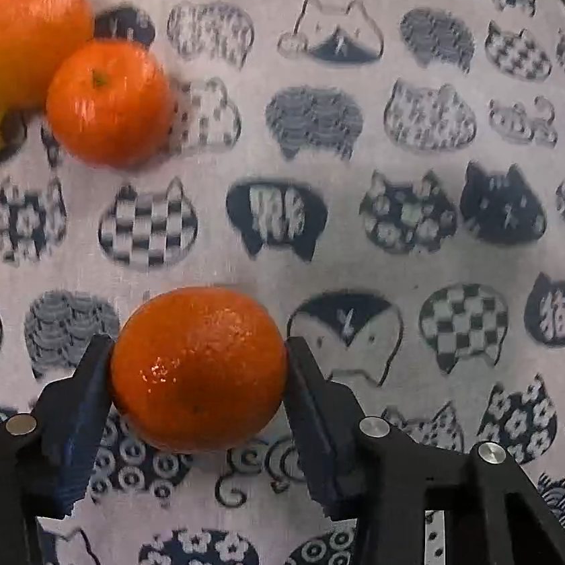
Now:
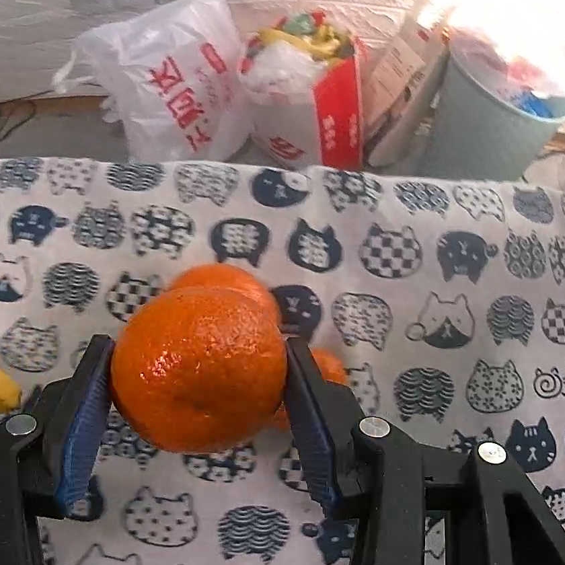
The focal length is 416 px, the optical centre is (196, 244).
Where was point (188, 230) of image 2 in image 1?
out of view
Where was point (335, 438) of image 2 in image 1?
on the gripper
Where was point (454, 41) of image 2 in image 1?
out of view
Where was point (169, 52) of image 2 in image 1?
out of view
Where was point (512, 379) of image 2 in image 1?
[452, 104]
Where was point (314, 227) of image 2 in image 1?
out of view
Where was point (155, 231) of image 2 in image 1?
out of view
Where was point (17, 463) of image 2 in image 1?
on the gripper
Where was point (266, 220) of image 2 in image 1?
out of view
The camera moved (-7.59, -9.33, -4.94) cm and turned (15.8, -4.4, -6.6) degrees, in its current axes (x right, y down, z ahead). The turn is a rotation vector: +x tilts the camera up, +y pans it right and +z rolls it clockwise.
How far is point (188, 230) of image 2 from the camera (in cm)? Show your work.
Match in image 1: out of view, so can't triangulate
Estimated depth ≈ 27.7 cm
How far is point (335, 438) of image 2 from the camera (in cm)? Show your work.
Match in image 1: it moves with the camera, so can't triangulate
Estimated depth ≈ 7.1 cm
